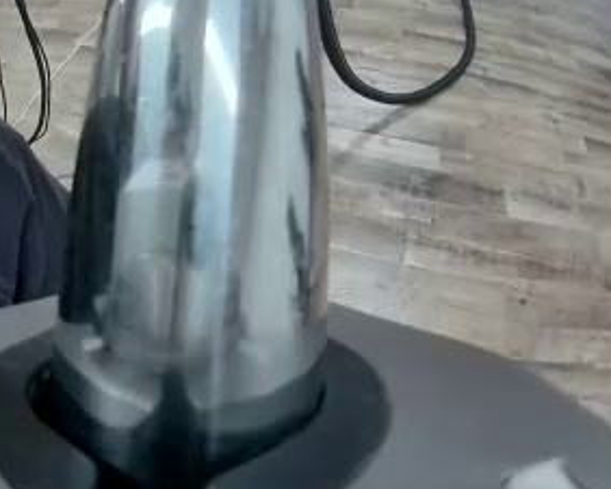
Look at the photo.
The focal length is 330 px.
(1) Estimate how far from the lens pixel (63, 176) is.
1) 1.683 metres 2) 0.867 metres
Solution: 2
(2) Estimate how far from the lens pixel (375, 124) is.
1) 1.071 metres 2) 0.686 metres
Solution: 1
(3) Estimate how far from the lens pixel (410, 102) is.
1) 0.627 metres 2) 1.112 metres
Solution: 2
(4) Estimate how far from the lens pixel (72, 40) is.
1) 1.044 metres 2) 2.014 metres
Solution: 1
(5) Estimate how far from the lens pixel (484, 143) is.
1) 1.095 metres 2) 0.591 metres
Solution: 1
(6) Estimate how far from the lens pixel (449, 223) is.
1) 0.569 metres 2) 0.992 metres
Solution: 2
